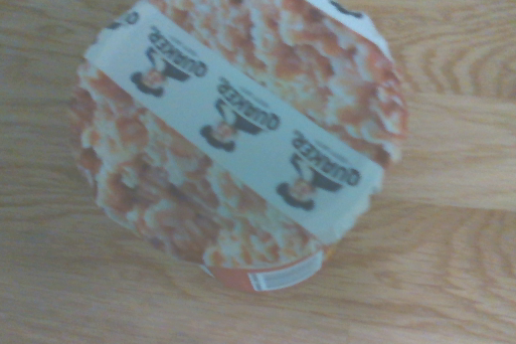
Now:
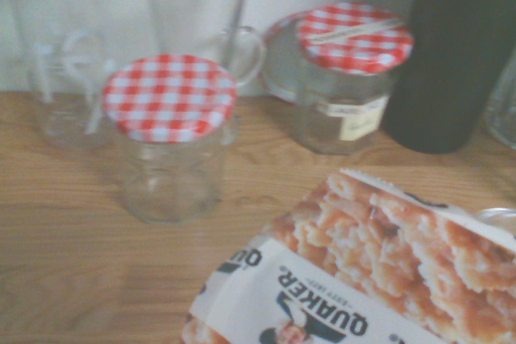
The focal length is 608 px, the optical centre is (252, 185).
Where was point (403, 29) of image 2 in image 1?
out of view
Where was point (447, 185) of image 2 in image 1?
out of view
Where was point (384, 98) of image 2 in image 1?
out of view
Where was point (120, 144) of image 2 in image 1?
out of view
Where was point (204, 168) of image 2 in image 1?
out of view
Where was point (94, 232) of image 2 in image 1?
out of view
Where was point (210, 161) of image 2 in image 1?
out of view
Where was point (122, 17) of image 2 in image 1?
out of view
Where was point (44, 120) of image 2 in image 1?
out of view
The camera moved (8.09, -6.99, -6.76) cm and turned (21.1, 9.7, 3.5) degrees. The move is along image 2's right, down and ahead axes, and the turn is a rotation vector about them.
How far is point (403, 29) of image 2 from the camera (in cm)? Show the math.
Same point in image 1: out of view, so can't triangulate
Depth: about 43.5 cm
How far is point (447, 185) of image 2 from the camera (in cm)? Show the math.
Same point in image 1: out of view, so can't triangulate
Depth: about 46.4 cm
